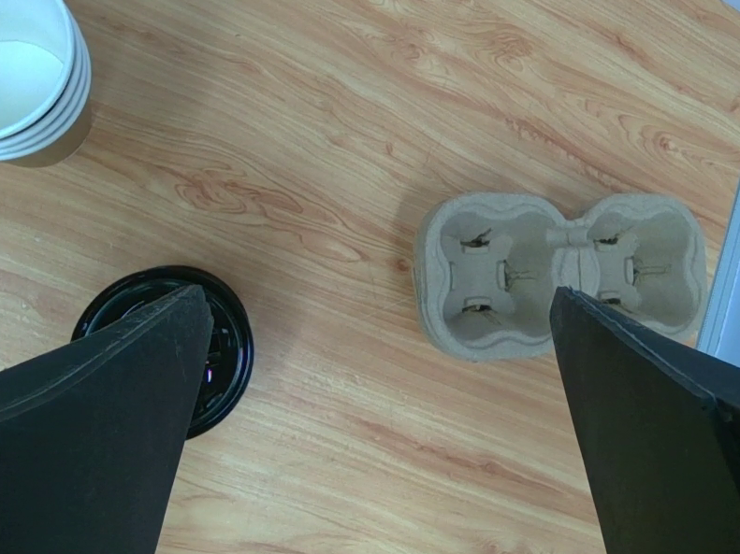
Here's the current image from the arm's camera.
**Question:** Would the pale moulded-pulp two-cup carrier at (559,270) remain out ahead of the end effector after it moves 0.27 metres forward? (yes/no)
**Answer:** No.

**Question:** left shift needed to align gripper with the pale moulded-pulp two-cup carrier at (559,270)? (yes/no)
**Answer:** No.

